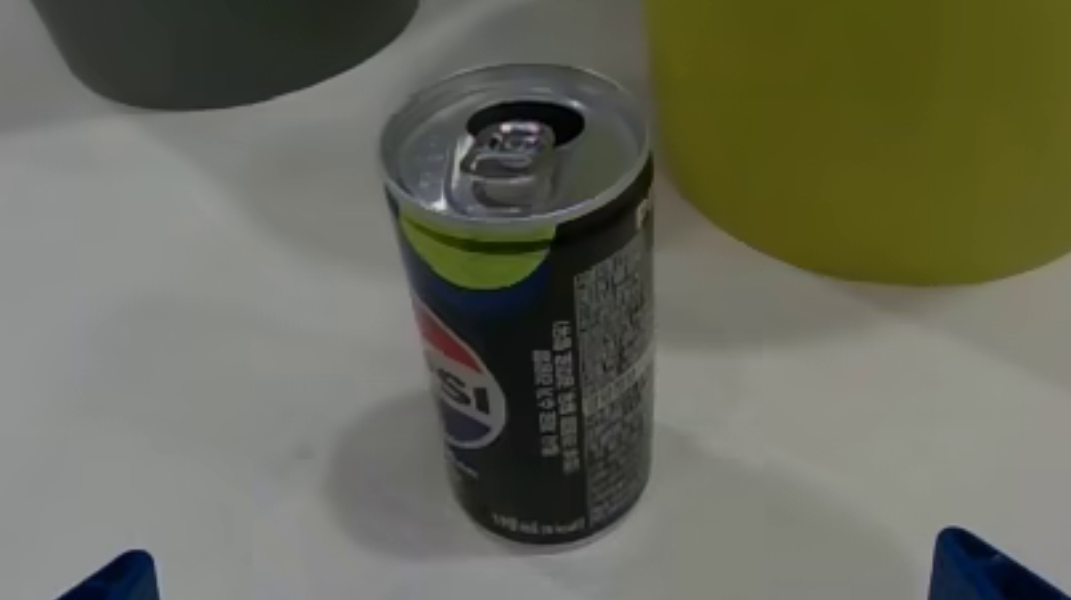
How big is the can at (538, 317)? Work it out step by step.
Actual size ≈ 11.1 cm
Endpoints: (503, 68), (571, 543)
Size in pixels = √((571 − 503)² + (543 − 68)²) = 480 px
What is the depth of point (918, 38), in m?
0.247
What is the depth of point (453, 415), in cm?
22.5
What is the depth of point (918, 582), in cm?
23.7
